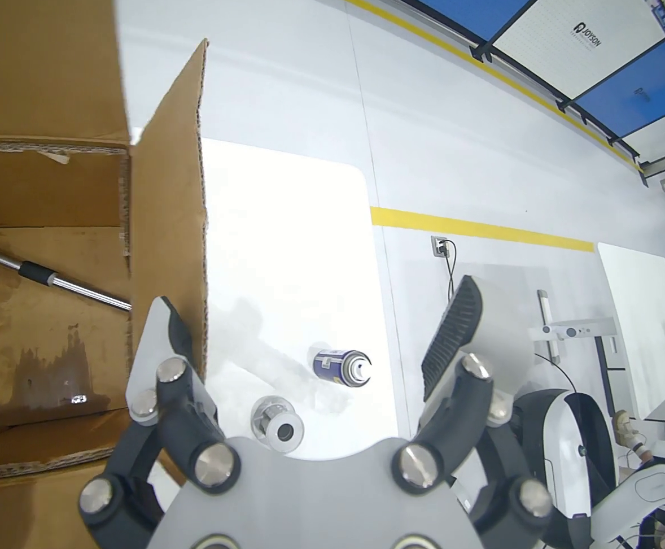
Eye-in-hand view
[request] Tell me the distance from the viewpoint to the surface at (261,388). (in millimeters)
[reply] 365 mm.
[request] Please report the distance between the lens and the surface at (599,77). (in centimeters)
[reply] 245 cm.
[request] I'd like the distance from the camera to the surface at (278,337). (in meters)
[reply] 0.39 m.
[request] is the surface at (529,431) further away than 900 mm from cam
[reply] Yep.
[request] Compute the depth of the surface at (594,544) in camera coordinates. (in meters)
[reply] 1.03 m.
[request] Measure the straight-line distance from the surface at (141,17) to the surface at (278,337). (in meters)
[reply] 1.56 m.
